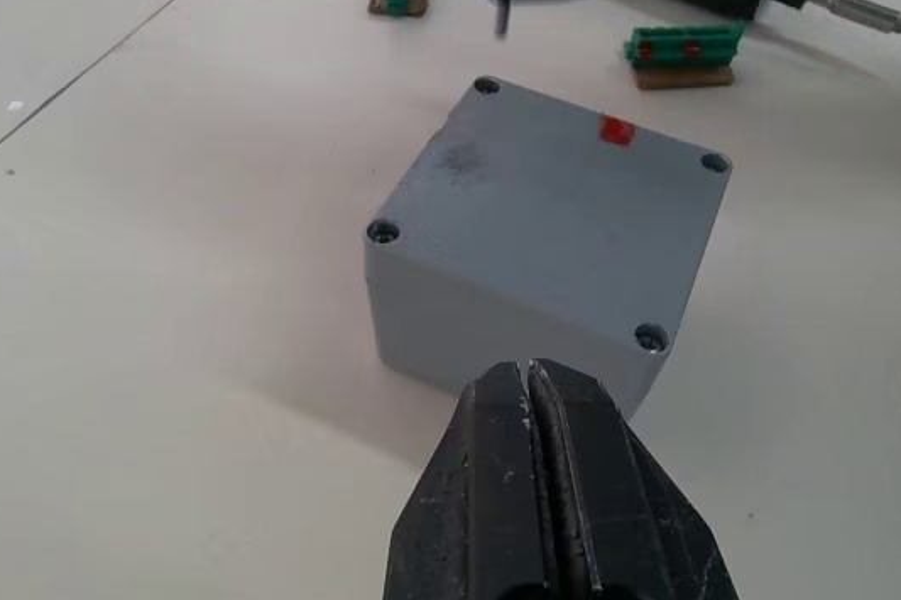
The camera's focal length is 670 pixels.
| the lid_width (cm) | 7.4 |
| the lid camera depth (cm) | 16.6 |
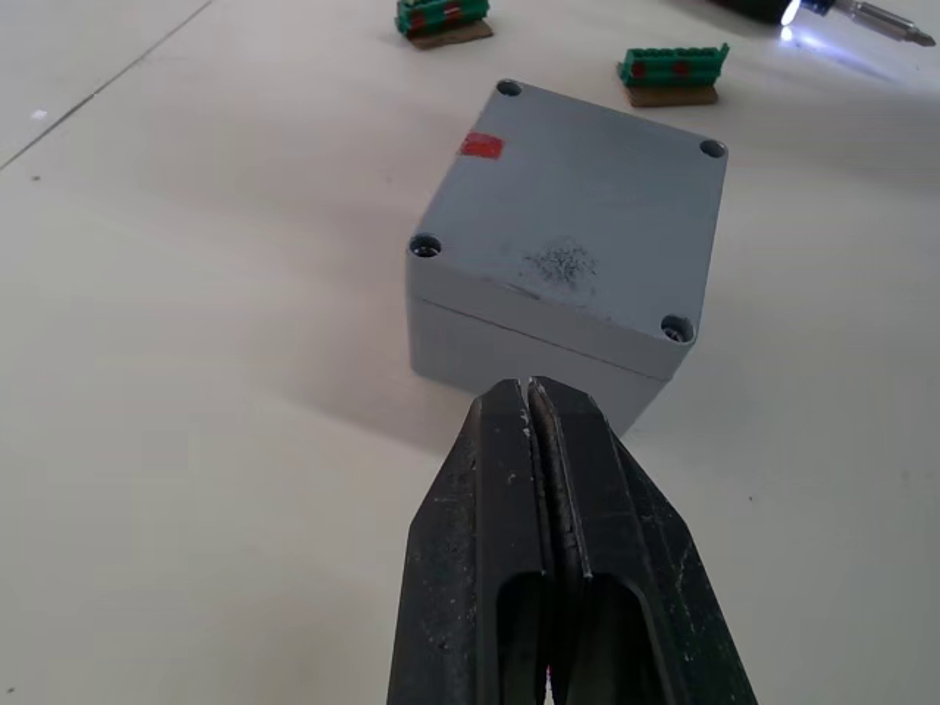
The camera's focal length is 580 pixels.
| the lid camera depth (cm) | 14.5 |
